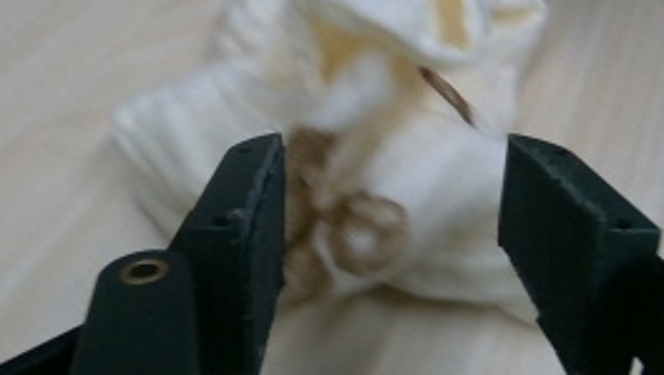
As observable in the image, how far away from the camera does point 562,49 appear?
0.202m

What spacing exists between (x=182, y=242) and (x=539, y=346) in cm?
11.5

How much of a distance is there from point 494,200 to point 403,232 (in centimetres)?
2.1

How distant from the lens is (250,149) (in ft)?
0.312

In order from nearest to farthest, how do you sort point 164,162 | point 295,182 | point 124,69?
point 295,182 < point 164,162 < point 124,69

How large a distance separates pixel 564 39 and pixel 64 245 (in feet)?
0.613

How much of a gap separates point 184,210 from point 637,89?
0.539 ft

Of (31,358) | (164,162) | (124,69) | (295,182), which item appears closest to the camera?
(31,358)

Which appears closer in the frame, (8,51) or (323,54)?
(323,54)

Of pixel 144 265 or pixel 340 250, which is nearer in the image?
pixel 144 265

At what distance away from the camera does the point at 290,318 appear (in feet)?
0.496

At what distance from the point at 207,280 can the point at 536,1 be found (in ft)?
0.537

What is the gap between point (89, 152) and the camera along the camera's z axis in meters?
0.172

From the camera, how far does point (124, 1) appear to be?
0.663 feet

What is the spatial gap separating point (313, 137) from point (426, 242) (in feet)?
0.117

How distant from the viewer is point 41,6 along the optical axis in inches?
7.85

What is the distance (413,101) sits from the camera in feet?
0.420

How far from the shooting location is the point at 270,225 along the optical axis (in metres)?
0.087

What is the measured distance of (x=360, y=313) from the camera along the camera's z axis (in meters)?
0.153

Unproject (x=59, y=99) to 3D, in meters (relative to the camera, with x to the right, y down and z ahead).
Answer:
(-0.090, -0.029, 0.181)

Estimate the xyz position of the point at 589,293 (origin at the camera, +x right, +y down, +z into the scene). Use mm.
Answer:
(34, 14, 73)

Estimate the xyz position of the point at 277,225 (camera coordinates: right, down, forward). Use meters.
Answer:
(-0.009, 0.006, 0.093)
